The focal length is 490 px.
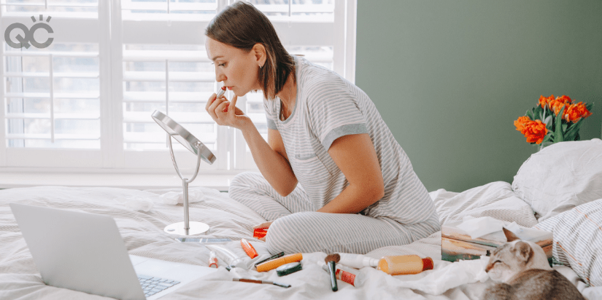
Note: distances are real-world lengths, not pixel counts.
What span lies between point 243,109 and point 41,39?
3.40 feet

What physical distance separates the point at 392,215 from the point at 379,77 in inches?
44.1

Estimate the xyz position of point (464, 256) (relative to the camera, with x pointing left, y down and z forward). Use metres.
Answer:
(-0.33, 0.22, 0.98)

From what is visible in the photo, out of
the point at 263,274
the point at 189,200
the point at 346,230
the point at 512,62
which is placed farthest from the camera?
the point at 512,62

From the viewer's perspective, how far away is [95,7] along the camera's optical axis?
7.85 ft

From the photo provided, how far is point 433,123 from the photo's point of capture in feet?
7.47

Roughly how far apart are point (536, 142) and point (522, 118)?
11 centimetres

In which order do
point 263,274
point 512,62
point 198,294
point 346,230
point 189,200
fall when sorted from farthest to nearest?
point 512,62
point 189,200
point 346,230
point 263,274
point 198,294

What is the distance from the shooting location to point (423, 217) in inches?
51.1

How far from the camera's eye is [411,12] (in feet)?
7.29

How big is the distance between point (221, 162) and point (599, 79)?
1813mm

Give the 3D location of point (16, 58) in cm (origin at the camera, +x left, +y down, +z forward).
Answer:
(143, -46, 245)

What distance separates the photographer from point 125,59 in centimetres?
238

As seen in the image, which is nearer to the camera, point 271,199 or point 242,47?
point 242,47

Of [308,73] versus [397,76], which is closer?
[308,73]

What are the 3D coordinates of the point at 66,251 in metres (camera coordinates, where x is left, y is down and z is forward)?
(0.38, 0.16, 0.79)

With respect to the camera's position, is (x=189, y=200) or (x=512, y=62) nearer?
(x=189, y=200)

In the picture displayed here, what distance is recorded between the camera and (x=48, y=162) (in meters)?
2.47

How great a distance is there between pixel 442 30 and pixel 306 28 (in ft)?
2.10

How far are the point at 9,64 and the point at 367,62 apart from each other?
177 cm

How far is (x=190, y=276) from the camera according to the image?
0.90 metres

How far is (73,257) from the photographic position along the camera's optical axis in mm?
788

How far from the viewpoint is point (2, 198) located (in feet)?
4.71
